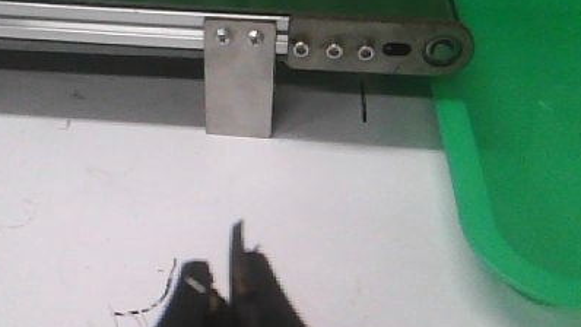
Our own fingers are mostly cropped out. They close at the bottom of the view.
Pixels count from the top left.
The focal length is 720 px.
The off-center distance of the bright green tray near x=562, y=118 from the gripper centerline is 17.6 cm to the right.
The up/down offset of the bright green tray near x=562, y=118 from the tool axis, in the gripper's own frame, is 6.2 cm down.
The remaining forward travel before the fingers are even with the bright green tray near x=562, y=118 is 25.4 cm.
